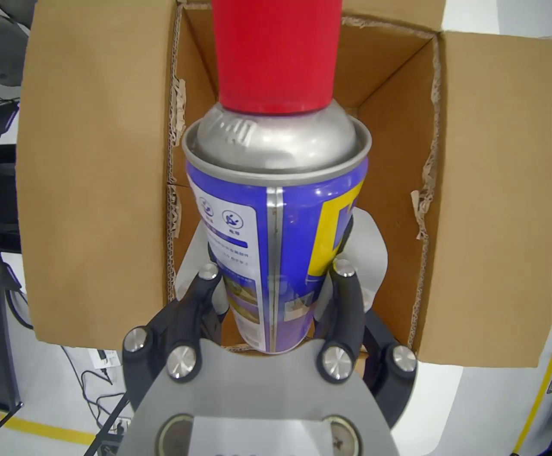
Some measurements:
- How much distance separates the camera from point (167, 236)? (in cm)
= 16.7
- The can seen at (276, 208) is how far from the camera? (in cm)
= 5.7
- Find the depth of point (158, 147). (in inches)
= 6.1
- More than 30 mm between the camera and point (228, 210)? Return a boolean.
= True
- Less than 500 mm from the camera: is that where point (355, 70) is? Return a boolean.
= True
